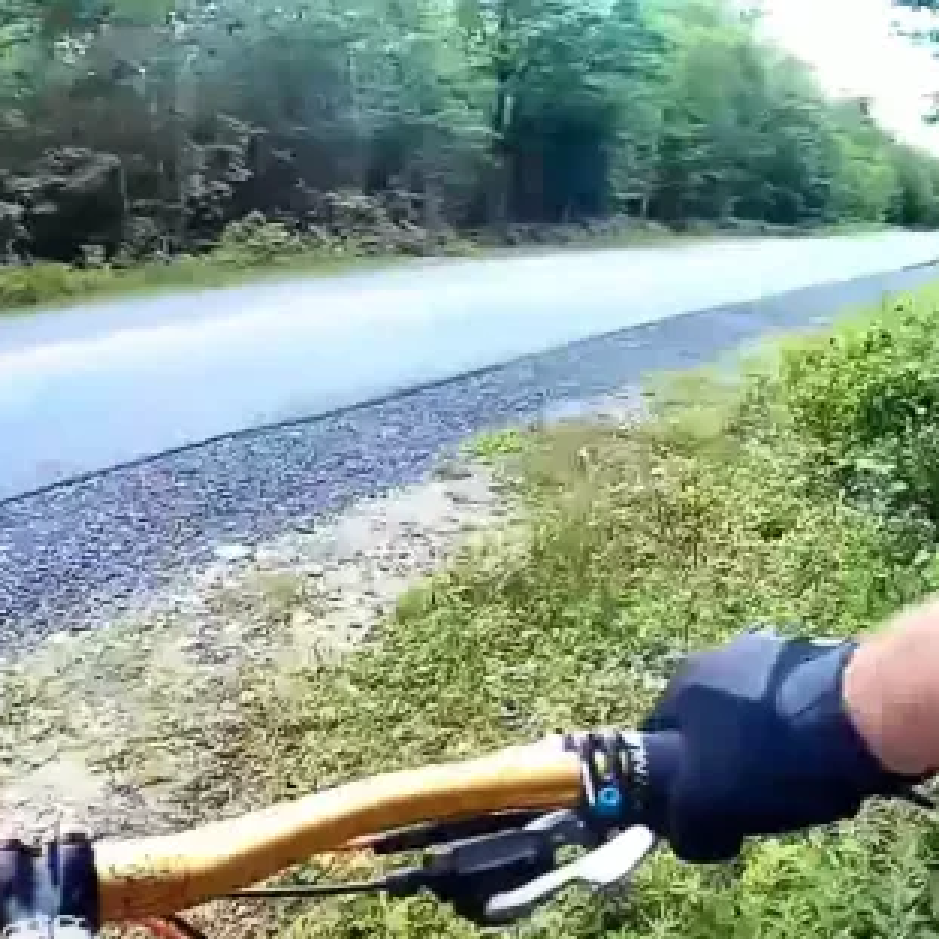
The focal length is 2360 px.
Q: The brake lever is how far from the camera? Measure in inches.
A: Somewhere near 36.0 inches.
